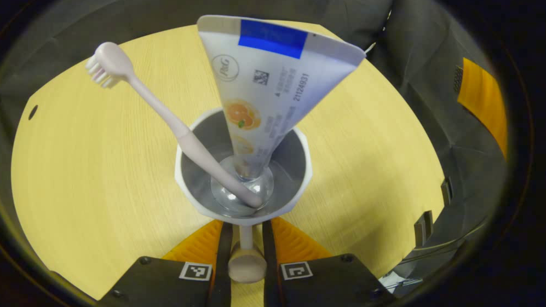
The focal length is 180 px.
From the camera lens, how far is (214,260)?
7.9 cm

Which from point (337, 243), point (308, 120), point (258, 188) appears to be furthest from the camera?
point (308, 120)

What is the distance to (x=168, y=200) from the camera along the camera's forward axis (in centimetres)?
18.1

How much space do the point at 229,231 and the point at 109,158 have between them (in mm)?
219

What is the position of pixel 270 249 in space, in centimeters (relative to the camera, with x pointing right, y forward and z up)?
(0.1, 9.4, -6.8)

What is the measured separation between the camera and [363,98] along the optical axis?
34.3cm

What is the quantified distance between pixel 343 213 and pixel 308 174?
0.185 meters

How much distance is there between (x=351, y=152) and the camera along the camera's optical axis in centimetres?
27.9

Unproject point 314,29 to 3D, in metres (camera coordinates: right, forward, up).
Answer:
(0.161, 0.440, 0.465)

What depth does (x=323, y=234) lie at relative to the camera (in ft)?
0.717

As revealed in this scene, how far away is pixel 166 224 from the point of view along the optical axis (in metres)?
0.169

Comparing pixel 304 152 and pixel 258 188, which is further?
pixel 258 188

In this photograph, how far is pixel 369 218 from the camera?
0.244m

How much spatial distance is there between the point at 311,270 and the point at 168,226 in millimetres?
180

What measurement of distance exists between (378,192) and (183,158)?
30.7cm

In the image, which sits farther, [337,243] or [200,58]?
[200,58]

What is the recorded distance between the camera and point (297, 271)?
0.069 meters

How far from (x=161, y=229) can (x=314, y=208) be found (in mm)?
202

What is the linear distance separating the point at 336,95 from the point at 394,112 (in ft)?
0.619

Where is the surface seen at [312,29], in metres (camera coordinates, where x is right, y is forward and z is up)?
(0.157, 0.439, 0.463)

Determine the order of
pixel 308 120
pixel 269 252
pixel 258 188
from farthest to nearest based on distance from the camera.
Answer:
1. pixel 308 120
2. pixel 258 188
3. pixel 269 252

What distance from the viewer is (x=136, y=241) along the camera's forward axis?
14.7cm

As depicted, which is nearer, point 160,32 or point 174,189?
point 174,189
